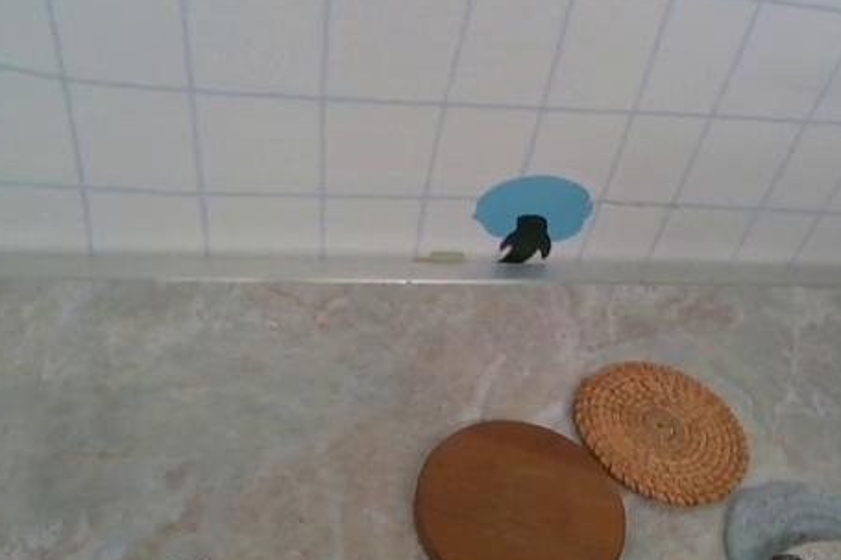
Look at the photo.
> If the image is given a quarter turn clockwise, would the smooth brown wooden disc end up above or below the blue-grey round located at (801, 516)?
Above
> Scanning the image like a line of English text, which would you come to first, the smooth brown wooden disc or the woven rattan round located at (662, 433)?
The smooth brown wooden disc
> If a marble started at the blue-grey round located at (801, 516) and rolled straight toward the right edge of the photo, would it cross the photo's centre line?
No
